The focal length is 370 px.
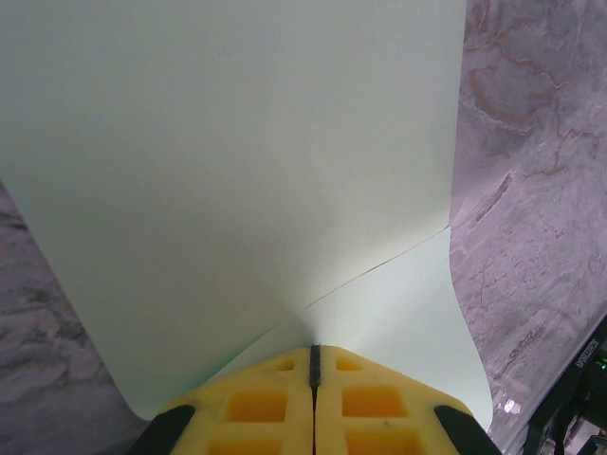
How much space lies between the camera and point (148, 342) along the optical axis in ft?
0.212

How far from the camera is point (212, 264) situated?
6.8 centimetres

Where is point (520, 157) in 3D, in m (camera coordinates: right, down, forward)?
(0.079, -0.026, 0.137)

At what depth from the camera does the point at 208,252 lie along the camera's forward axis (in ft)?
0.220

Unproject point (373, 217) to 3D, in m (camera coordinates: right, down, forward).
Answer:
(0.016, -0.003, 0.093)

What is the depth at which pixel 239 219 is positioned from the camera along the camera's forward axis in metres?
0.069

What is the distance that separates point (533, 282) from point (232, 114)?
189mm

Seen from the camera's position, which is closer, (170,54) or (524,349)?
(170,54)

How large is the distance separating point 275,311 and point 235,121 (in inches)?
1.62

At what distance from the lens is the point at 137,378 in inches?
2.58

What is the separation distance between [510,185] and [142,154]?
131 millimetres

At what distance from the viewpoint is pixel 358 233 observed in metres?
0.091

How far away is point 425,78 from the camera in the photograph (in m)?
0.090

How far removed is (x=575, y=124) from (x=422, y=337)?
11.9 centimetres

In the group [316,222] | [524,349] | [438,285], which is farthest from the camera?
[524,349]

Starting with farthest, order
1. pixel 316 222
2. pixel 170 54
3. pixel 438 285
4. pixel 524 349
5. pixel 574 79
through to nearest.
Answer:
1. pixel 524 349
2. pixel 574 79
3. pixel 438 285
4. pixel 316 222
5. pixel 170 54

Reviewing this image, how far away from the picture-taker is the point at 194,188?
0.203 ft

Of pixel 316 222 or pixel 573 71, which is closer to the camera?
pixel 316 222

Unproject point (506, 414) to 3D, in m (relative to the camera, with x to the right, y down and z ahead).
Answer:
(0.129, 0.121, 0.238)

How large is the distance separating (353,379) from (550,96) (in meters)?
0.132

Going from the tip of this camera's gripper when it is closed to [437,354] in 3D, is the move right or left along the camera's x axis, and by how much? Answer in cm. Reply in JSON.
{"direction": "right", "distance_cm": 4.8}

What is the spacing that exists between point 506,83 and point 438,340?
91mm

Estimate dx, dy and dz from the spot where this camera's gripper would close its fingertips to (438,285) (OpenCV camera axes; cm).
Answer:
(4.3, -1.6, 3.2)

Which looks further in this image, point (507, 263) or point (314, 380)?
point (507, 263)

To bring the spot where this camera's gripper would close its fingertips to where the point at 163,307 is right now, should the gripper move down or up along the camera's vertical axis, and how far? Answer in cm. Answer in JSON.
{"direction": "up", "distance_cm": 2.1}

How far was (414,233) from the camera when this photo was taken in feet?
0.351

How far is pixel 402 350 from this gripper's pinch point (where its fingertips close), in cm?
4.3
